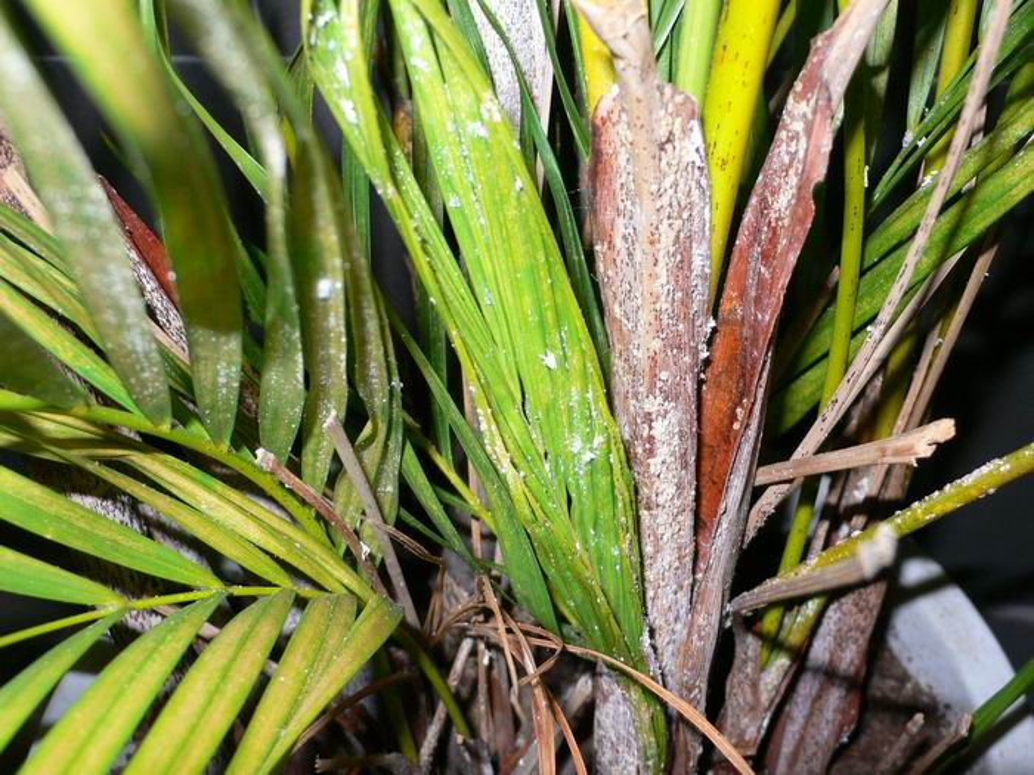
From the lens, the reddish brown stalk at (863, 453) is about 39 cm away.
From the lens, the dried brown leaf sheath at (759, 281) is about 39 cm away.
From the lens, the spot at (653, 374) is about 39 cm away.
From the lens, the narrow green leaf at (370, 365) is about 39 cm away.
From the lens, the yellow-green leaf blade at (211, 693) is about 35 cm away.
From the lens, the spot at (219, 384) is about 37 cm away.
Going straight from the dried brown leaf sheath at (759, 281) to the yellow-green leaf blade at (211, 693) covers 21 cm.
